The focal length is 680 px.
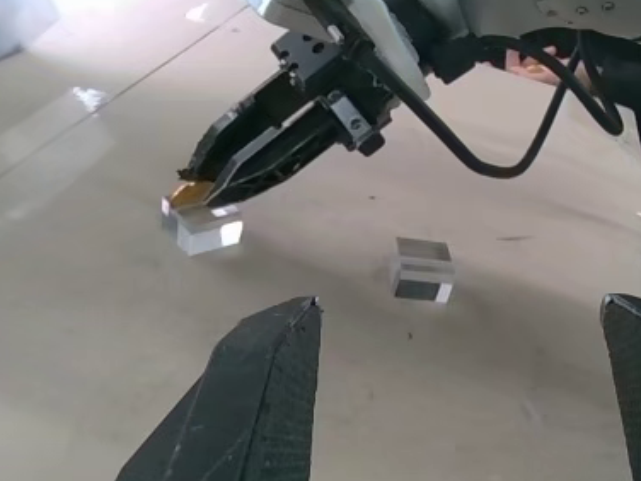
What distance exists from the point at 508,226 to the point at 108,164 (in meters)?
0.24

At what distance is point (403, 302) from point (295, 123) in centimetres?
10.0

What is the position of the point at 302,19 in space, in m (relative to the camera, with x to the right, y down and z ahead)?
(-0.006, -0.083, 0.260)

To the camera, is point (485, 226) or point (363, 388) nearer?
point (363, 388)

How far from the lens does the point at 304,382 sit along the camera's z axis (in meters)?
0.09

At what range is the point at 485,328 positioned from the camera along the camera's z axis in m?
0.33

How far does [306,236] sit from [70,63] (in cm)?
24.2

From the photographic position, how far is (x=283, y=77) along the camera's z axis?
1.062 ft

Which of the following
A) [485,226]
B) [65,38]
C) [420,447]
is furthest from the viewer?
[65,38]

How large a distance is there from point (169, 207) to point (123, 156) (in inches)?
3.30

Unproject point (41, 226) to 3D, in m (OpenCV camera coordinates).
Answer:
(-0.133, -0.007, 0.343)

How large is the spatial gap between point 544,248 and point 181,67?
300 mm

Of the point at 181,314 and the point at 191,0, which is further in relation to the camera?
the point at 191,0

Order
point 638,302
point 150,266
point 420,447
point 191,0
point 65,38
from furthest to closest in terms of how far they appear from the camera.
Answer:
point 191,0 > point 65,38 > point 150,266 > point 420,447 > point 638,302

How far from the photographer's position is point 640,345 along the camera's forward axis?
0.280 ft

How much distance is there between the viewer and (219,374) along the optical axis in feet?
0.24

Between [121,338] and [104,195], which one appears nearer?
[121,338]

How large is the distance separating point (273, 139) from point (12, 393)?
0.15m

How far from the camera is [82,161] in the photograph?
398 mm

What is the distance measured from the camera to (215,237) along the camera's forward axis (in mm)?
345

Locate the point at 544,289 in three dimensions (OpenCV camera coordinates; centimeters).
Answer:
(12.3, 2.6, 35.9)

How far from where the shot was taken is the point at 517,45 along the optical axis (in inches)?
12.49

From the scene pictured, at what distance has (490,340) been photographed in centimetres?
31.8
